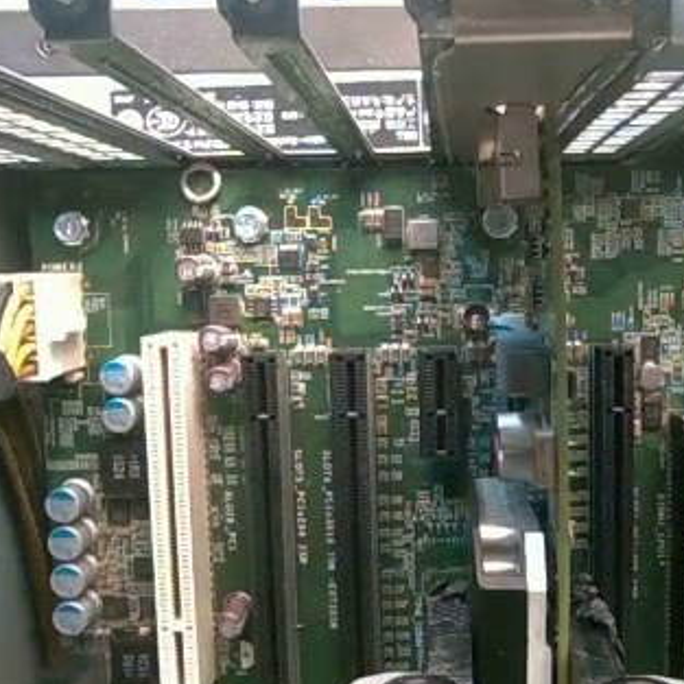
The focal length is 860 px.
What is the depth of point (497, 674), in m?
0.135
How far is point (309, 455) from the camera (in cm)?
20.7
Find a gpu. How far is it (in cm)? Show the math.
Location: (514, 630)
Edges: (472, 668), (550, 666)
Size in the image = sqrt((550 - 472)^2 + (668 - 666)^2) = 78 px
True size ≈ 1.2 cm
Depth = focal length * true size / size in the image = 860 * 1.2 / 78 = 13.2 cm
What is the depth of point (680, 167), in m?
0.202
